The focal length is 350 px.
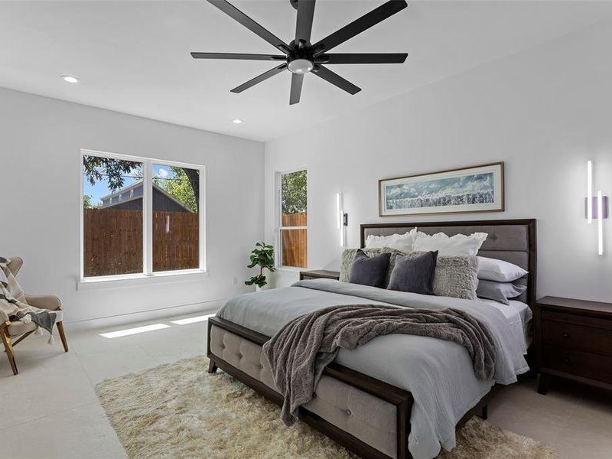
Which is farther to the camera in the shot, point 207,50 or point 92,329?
point 92,329

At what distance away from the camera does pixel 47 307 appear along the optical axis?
3.48 meters

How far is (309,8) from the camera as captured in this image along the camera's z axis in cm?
193

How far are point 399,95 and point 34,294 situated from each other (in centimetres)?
472

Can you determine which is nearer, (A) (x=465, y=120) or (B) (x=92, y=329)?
(A) (x=465, y=120)

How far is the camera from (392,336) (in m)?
1.91

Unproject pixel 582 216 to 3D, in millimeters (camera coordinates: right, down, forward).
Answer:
(2221, -108, 2927)

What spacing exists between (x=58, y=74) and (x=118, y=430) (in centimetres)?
335

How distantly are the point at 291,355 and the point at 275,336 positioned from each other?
8.4 inches

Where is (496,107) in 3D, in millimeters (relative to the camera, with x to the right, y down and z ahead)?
(1788, -1151, 3395)

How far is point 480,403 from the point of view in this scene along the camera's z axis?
81.9 inches

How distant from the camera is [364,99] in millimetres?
4304

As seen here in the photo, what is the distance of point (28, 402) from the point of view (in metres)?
2.43

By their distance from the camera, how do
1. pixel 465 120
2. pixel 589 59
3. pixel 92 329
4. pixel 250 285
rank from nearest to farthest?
pixel 589 59 < pixel 465 120 < pixel 92 329 < pixel 250 285

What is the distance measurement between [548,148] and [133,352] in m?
4.30

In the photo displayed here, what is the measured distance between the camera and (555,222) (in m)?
3.06

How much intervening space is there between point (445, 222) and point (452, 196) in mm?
278

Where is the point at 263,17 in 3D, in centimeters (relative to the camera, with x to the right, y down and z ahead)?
(-32, -158, 261)

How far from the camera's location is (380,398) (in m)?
1.66

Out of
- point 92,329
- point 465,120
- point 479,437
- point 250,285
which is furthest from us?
point 250,285

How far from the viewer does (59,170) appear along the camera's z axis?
13.4 feet

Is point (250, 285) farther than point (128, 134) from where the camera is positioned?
Yes

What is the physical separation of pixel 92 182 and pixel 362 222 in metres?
3.56
